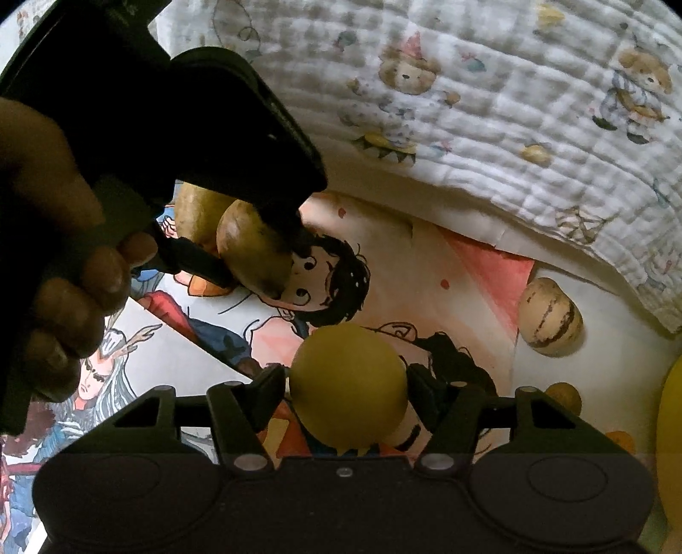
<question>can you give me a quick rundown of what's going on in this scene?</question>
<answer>a black gripper at the bottom has a round yellow fruit between its jaws, and a hand on the left is working another black gripper next to a brownish-yellow fruit. illustrated papers are spread underneath, with a few more fruits off to the right. a white quilted cloth with little cartoon prints covers the top of the view.</answer>
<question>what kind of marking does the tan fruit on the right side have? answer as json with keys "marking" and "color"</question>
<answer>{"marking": "stripes", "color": "dark brown"}</answer>
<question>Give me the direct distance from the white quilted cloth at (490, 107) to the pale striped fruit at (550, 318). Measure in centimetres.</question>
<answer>12.5</answer>
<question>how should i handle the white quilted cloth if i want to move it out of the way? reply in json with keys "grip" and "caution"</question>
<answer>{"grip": "pinch a fold or an edge of the cloth and lift it gently", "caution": "don't drag it across the papers and fruit next to it"}</answer>
